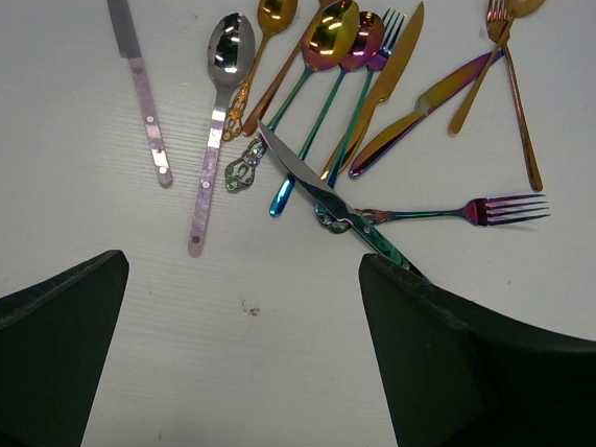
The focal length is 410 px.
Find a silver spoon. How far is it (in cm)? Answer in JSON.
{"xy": [231, 53], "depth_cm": 34.4}
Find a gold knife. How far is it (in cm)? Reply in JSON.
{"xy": [381, 92], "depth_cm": 37.6}
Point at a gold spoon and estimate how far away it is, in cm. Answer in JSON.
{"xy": [277, 8], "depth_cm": 36.3}
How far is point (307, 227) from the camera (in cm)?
35.0
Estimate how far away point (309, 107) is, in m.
0.369
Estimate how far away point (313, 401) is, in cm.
32.7
